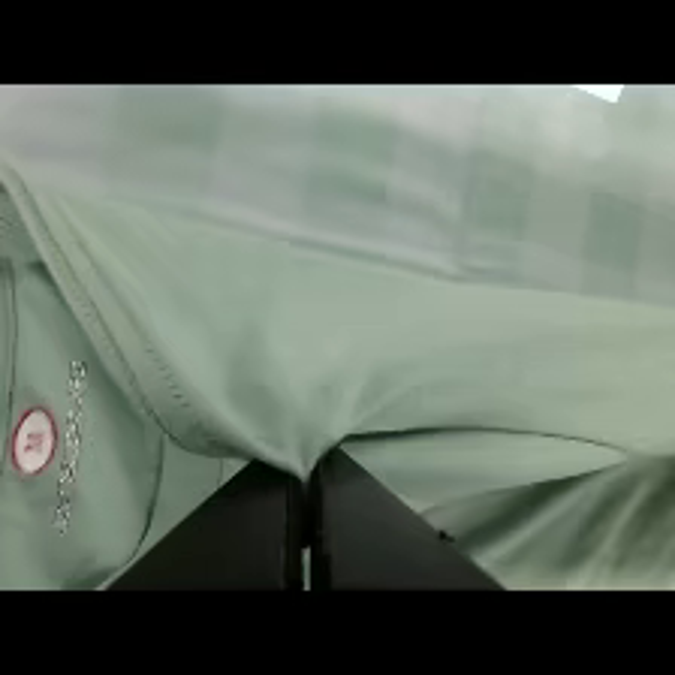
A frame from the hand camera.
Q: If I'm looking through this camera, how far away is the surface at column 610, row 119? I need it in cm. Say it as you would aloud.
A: Thirty-seven centimetres
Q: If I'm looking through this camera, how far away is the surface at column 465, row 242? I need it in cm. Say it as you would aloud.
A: Thirty-three centimetres
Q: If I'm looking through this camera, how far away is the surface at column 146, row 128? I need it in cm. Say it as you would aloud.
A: Twenty-seven centimetres
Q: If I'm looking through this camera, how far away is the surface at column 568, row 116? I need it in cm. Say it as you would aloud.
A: Thirty-six centimetres
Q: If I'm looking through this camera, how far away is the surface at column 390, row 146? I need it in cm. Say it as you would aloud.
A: Thirty-one centimetres
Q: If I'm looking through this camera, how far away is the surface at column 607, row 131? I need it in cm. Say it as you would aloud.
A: Thirty-seven centimetres
